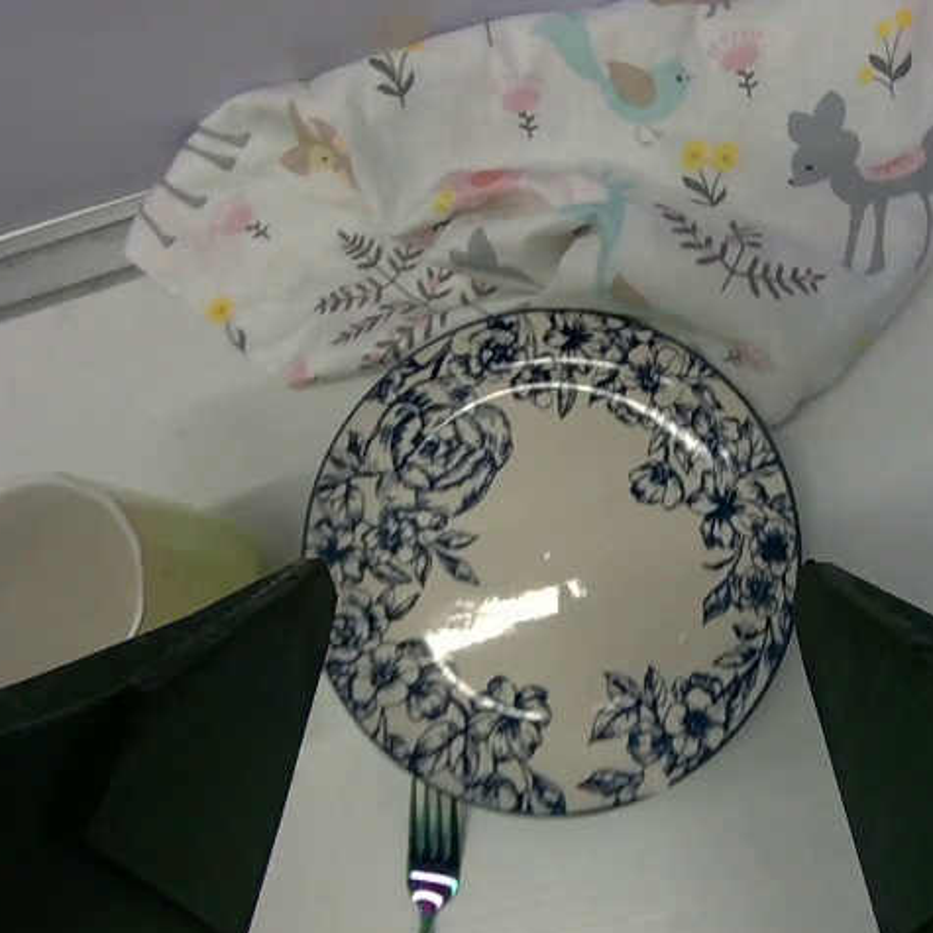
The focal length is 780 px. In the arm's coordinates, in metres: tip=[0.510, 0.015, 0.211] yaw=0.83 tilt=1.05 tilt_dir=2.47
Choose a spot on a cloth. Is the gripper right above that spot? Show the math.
Cloth: at (605, 160)
Where the gripper would land: (619, 599)
Offset right in the image ~ -0.003 m
Offset up in the image ~ 0.210 m
Image right, in the arm's axes = (cos(yaw), sin(yaw)) = (cos(0.83), sin(0.83)) = (0.675, 0.738)
Image up, in the arm's axes = (-sin(yaw), cos(yaw)) = (-0.738, 0.675)
Move = offset right * image right + offset up * image up = -0.003 * (0.675, 0.738) + 0.210 * (-0.738, 0.675) = (-0.157, 0.140) m
Target = tip + move = (0.510, 0.015) + (-0.157, 0.140) = (0.353, 0.155) m
Length of the move = sqrt((-0.157)**2 + 0.140**2) = 0.210 m
Lined up (within 0.02 m)? 0.210 >= 0.02, so no
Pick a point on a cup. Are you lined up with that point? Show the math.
Cup: at (34, 580)
Where the gripper would land: (619, 599)
Offset right in the image ~ -0.200 m
Offset up in the image ~ 0.004 m
Image right, in the arm's axes = (cos(yaw), sin(yaw)) = (cos(0.83), sin(0.83)) = (0.675, 0.738)
Image up, in the arm's axes = (-sin(yaw), cos(yaw)) = (-0.738, 0.675)
Move = offset right * image right + offset up * image up = -0.200 * (0.675, 0.738) + 0.004 * (-0.738, 0.675) = (-0.138, -0.145) m
Target = tip + move = (0.510, 0.015) + (-0.138, -0.145) = (0.372, -0.130) m
Length of the move = sqrt((-0.138)**2 + (-0.145)**2) = 0.200 m
Lined up (within 0.02 m)? 0.200 >= 0.02, so no
